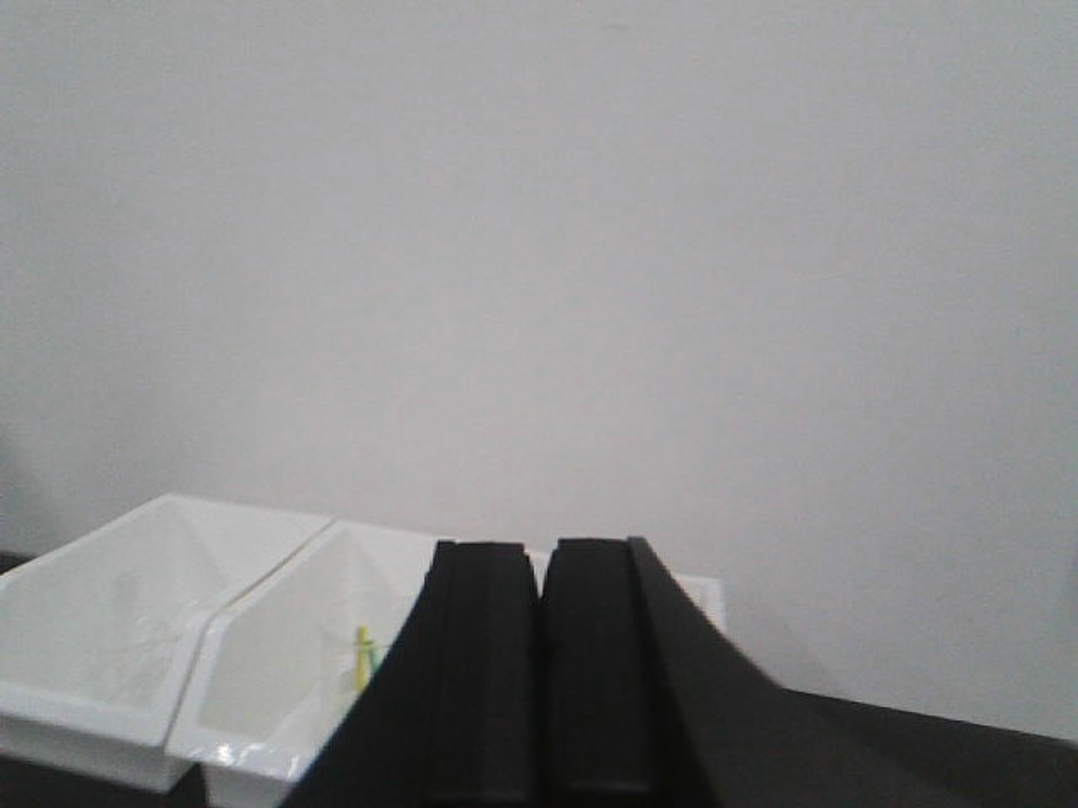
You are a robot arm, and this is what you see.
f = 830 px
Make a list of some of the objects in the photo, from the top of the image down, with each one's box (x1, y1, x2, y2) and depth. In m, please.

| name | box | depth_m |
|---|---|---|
| white plastic bin | [0, 495, 330, 791] | 0.625 |
| white plastic bin | [168, 522, 436, 808] | 0.569 |
| yellow green object | [355, 625, 381, 692] | 0.547 |

